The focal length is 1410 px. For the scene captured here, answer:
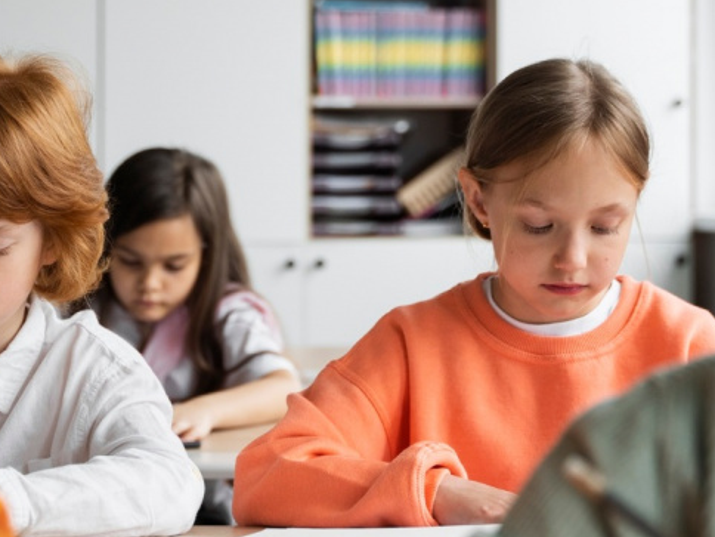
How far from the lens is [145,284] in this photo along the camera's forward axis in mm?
2969

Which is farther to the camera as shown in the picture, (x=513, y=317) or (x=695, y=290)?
(x=695, y=290)

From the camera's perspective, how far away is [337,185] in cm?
460

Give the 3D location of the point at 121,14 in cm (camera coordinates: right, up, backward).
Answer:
(-74, 80, -442)

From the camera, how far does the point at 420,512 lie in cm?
150

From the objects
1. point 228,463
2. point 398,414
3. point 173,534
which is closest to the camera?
point 173,534

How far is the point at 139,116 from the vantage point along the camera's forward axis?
448cm

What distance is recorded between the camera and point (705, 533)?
25.6 inches

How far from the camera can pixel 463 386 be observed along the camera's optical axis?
1798mm

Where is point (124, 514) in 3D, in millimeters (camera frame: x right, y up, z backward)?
(-243, -257, -1463)

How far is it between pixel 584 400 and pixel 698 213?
3.09m

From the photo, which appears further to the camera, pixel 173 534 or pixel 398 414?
pixel 398 414

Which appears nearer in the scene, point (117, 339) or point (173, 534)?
point (173, 534)

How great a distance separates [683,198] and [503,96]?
3011mm

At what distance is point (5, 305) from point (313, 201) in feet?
9.66

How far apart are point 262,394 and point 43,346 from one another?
3.20ft

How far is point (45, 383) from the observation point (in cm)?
172

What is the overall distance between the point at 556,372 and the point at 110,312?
4.76 feet

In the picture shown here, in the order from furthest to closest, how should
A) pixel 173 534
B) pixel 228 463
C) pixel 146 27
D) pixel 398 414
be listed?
pixel 146 27 > pixel 228 463 > pixel 398 414 > pixel 173 534

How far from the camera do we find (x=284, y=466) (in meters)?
1.61

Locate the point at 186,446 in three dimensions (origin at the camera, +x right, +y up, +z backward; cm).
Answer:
(-28, -29, -230)

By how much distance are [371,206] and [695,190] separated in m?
1.08

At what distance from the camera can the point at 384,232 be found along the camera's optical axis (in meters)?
4.64
